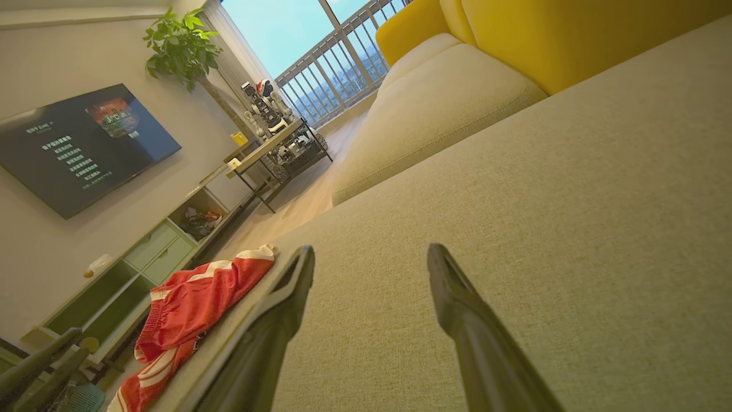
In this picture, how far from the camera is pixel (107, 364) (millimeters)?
~1608 millimeters.

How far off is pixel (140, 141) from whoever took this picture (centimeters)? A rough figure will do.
~248 centimeters.

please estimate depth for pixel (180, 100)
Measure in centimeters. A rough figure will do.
~306 centimeters.

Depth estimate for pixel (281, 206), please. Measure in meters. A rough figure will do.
~2.42 meters.

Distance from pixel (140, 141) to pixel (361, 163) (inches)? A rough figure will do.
~108 inches.

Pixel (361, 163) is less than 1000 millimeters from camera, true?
Yep.

